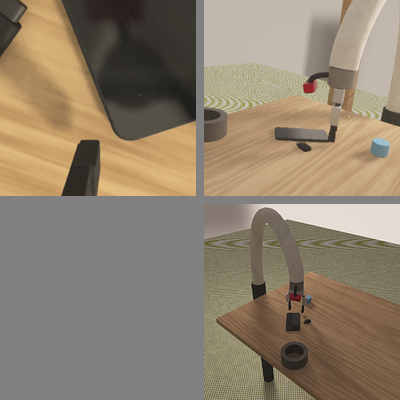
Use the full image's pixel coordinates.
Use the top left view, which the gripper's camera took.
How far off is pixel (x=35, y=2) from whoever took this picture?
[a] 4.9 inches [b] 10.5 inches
a
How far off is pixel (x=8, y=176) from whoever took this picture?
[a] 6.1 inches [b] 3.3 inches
a
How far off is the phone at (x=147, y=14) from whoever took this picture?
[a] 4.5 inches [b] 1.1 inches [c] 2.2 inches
a
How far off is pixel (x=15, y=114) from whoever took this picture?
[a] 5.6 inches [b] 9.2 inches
a
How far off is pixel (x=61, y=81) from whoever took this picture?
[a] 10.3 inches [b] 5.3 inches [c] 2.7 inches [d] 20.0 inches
b
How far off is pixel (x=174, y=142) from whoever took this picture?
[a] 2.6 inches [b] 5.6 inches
b
